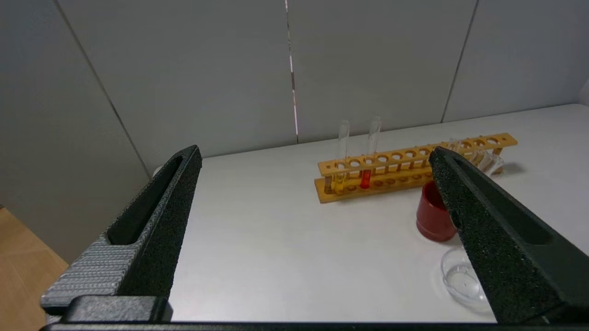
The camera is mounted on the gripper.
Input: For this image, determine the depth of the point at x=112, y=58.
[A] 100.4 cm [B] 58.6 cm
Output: B
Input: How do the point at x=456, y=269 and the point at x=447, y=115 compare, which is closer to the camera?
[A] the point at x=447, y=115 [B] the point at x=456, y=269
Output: B
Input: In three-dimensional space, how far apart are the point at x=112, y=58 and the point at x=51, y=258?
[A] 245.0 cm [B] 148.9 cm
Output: B
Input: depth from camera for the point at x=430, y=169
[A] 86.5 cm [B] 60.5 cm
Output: B
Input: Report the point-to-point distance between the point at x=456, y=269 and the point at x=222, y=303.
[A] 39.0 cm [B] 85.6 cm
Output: A
